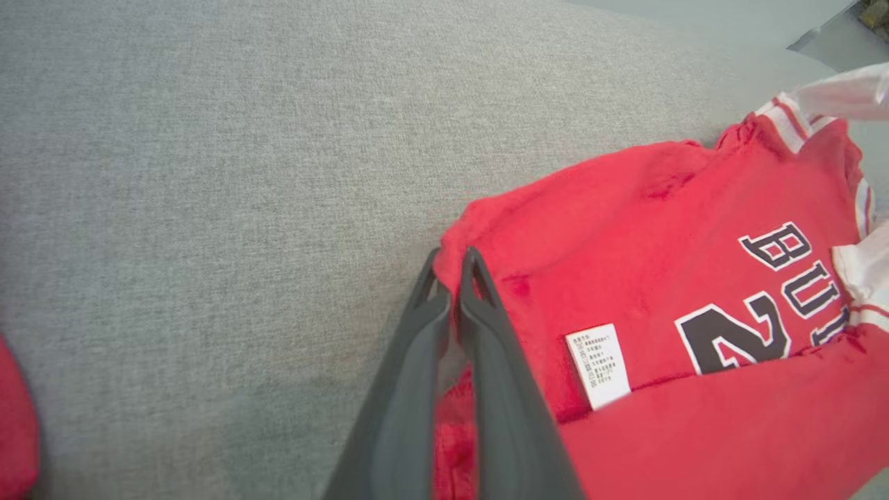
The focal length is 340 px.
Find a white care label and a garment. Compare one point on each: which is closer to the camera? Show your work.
White care label: at (594, 346), depth: about 14.2 cm
Garment: at (668, 240), depth: about 17.6 cm
Comparison: 14.2 < 17.6
Closer: white care label
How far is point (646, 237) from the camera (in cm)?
17.3
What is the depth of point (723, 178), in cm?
20.5
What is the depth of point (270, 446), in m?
0.108
